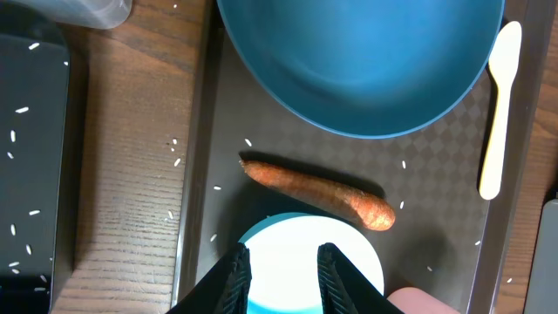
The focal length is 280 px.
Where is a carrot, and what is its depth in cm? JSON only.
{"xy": [342, 200], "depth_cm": 21.8}
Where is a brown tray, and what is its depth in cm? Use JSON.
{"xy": [434, 261], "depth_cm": 26.7}
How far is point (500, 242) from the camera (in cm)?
28.1
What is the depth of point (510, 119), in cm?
26.8
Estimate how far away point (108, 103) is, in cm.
19.2
